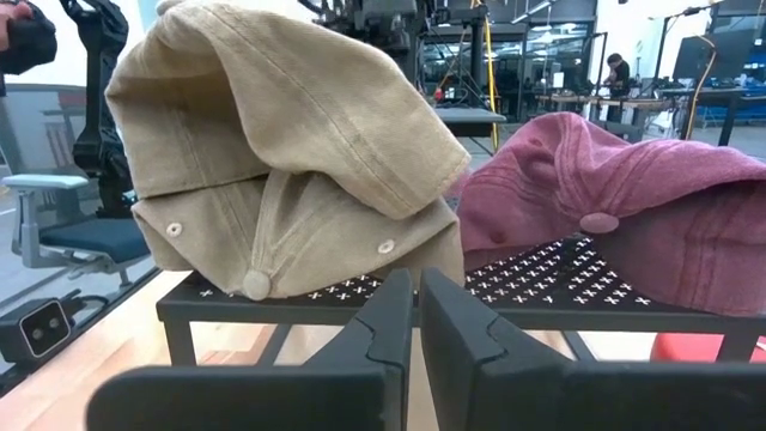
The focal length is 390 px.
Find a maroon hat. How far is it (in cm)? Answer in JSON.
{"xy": [663, 196], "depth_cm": 20.0}
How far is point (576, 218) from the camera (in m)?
0.24
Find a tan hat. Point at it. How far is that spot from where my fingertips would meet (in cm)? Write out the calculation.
Where the fingertips would meet: pixel (419, 283), depth ≈ 10.9 cm
Tan hat: pixel (296, 156), depth ≈ 19.0 cm
Ahead = object depth − fingertip depth = 19.0 − 10.9 = 8.1 cm
Right of the fingertips ≈ -5.3 cm
Down from the fingertips ≈ -4.8 cm
Total distance = √(ahead² + right² + down²) = √(8.1² + (-5.3)² + (-4.8)²) = 10.8 cm
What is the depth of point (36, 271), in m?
1.43
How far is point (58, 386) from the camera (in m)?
0.35
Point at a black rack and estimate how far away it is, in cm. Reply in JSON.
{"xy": [554, 289], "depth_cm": 24.2}
